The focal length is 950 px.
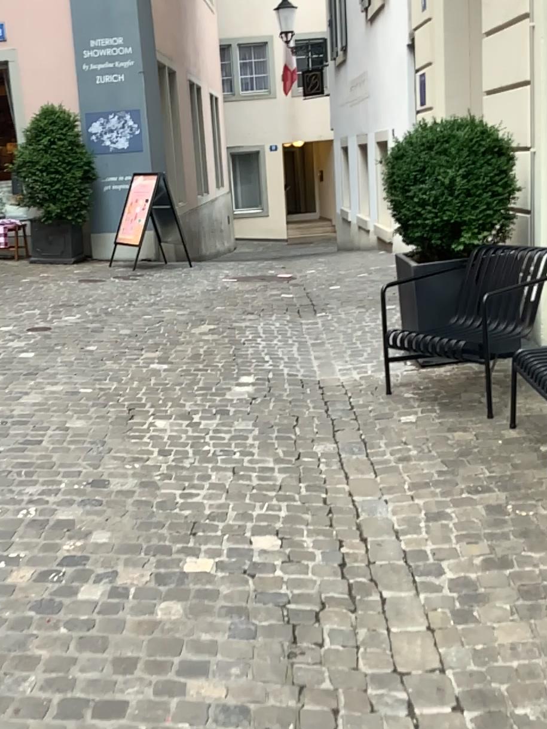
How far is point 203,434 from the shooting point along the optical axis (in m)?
4.59

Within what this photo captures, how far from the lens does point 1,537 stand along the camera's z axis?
3462 mm

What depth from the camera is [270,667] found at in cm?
269

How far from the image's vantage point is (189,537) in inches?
138

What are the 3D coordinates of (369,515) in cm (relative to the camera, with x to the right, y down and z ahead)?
(37, 58, 368)

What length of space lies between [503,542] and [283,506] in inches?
34.1

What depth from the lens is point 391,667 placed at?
2.70m

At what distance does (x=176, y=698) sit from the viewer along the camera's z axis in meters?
2.53

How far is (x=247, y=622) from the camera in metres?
2.93

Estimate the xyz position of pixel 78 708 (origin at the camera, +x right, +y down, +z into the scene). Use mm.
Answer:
(-511, 897, 2478)

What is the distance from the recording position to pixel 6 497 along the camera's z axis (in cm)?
382

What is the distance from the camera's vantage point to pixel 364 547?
11.3 feet

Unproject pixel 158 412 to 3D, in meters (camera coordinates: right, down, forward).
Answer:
(-0.60, 0.25, 4.92)
